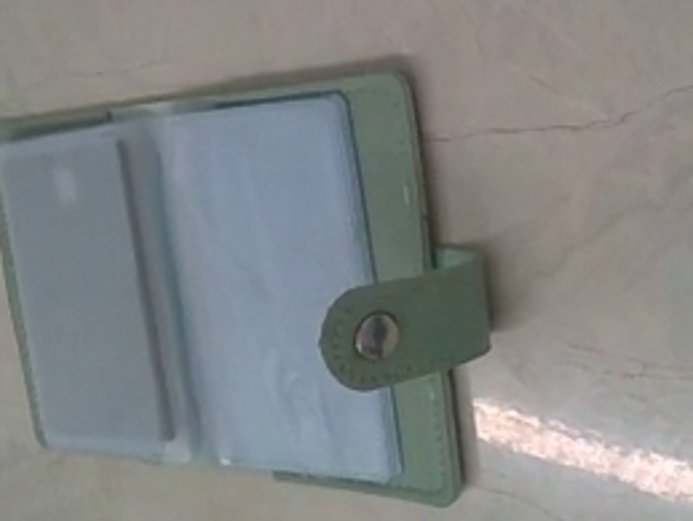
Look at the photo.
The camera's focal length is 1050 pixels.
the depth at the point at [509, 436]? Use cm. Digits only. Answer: 24.6
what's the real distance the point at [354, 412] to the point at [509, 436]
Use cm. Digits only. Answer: 4.0
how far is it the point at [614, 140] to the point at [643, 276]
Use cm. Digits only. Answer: 2.9
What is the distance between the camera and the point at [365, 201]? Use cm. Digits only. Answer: 25.0
